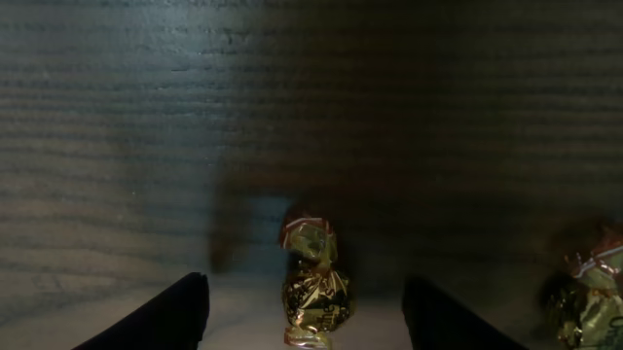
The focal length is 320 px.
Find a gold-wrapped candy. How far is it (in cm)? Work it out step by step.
Position in the image: (313, 282)
Endpoints: (283, 284), (348, 280)
Size in pixels = √((348 - 283)² + (284 - 280)²) = 65 px
Real size ≈ 2.0 cm
Depth = focal length × real size / size in pixels = 320 × 2.0 / 65 = 9.8 cm
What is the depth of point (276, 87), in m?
0.08
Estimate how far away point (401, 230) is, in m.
0.10
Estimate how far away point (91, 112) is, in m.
0.08
